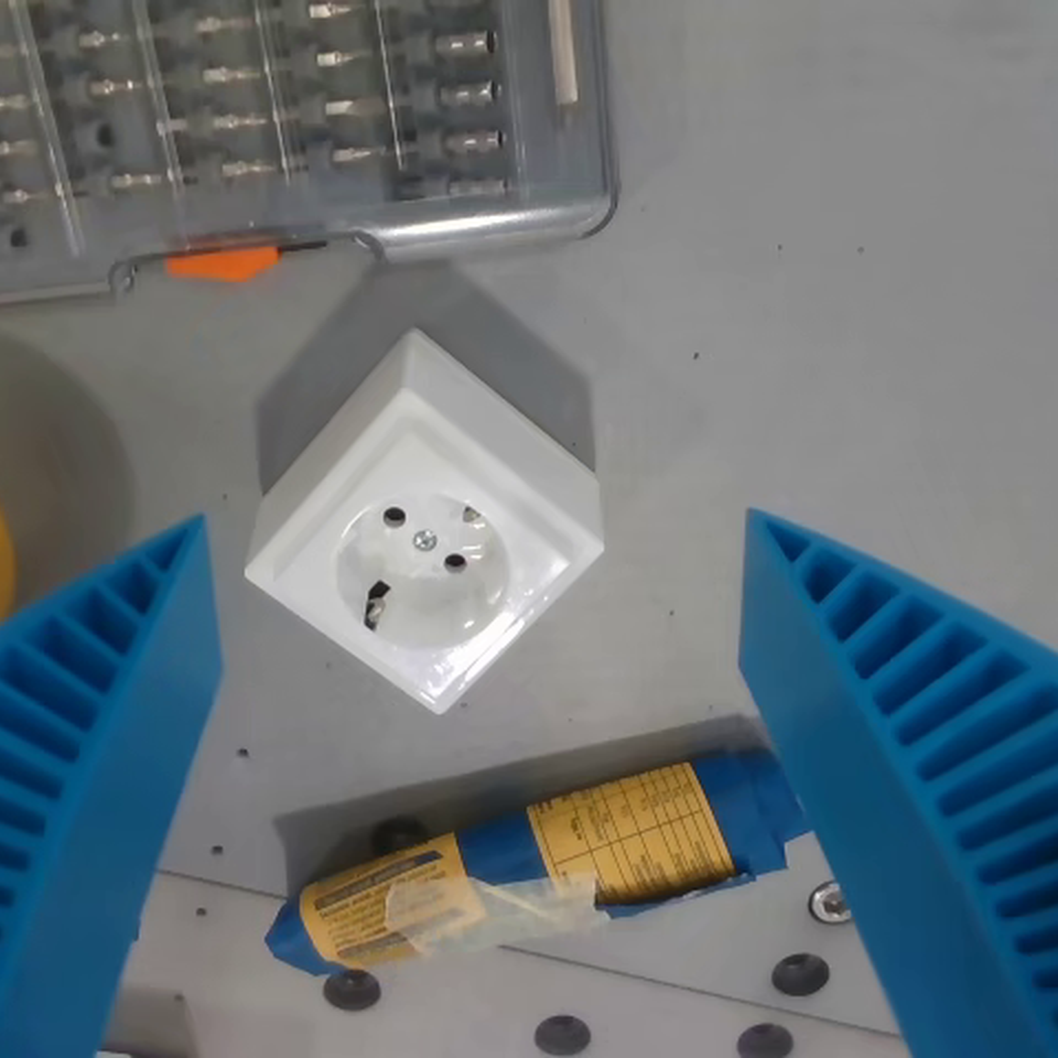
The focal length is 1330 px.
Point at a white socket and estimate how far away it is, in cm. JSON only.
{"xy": [430, 523], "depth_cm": 31.9}
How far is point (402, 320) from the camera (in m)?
0.331
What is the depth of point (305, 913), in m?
0.375
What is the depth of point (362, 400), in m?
0.322
